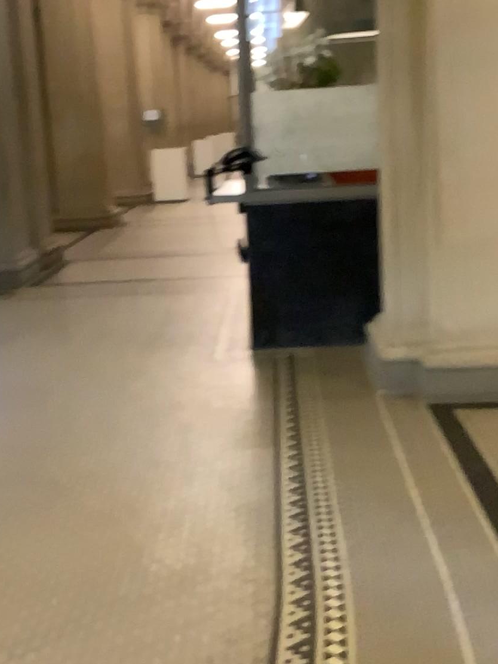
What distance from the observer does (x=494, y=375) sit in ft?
15.5

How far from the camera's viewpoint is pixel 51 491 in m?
3.78

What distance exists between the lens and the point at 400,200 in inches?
190

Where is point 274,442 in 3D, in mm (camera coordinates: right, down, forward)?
(112, 480, 4224)

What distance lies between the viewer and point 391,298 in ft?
16.0

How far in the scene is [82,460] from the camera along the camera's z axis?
4.12 m

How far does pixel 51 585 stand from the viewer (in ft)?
9.90

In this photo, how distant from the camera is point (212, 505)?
3588mm

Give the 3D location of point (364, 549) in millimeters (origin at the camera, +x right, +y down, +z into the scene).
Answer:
(374, 707, 3184)

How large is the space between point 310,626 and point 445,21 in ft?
9.74

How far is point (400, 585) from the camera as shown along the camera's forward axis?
2948 mm

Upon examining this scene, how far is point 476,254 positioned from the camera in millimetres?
4722

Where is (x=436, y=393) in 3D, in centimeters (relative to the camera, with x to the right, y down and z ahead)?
(91, 30, 476)
